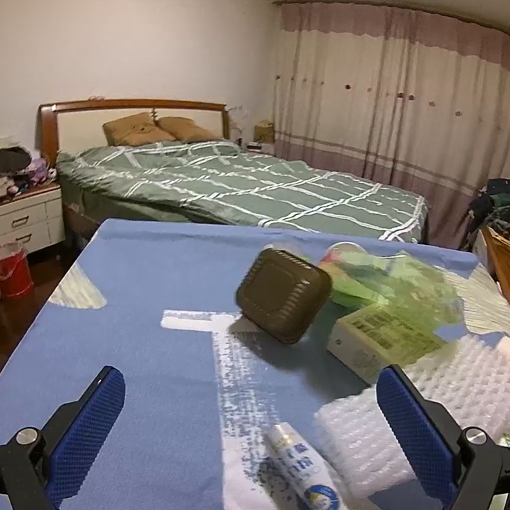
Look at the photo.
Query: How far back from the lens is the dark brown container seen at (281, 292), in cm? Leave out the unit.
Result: 24.6
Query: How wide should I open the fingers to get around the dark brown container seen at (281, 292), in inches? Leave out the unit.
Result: 2.7
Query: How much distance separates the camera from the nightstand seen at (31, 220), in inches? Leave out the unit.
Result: 58.5
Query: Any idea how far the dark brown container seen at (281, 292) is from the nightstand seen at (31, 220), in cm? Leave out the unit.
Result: 183.5
